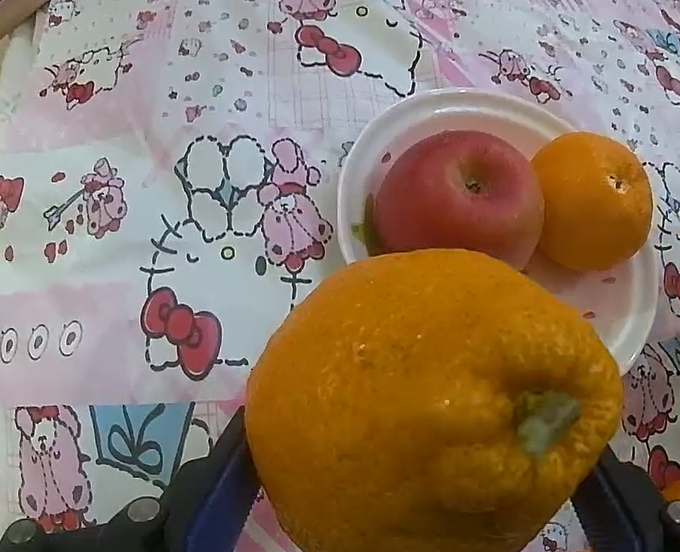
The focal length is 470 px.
depth of the spot at pixel (253, 477) relative to the large knobbly citrus @ (432, 407), how much more
A rough figure will do.
=> 3 cm
does the red apple @ (458, 200) sit further than 10 cm away from the lens
(a) Yes (b) No
=> a
nearer the camera? the spot at pixel (355, 455) or the white plate @ (624, 317)
(a) the spot at pixel (355, 455) (b) the white plate @ (624, 317)
=> a
Can you tell me whether the spot at pixel (656, 406) or the spot at pixel (253, 16) is closer to the camera?
(a) the spot at pixel (253, 16) (b) the spot at pixel (656, 406)
=> b
What's the camera depth reading for the spot at pixel (376, 412)?
(a) 18 cm (b) 12 cm (c) 7 cm
=> c
What distance separates the spot at pixel (450, 184) from the camera?
(a) 12 cm (b) 20 cm (c) 31 cm
=> b
Not the pixel distance, the real one: how far is the white plate @ (624, 317) from the spot at pixel (656, 406)?
(a) 20 cm (b) 36 cm (c) 6 cm (d) 11 cm
=> c
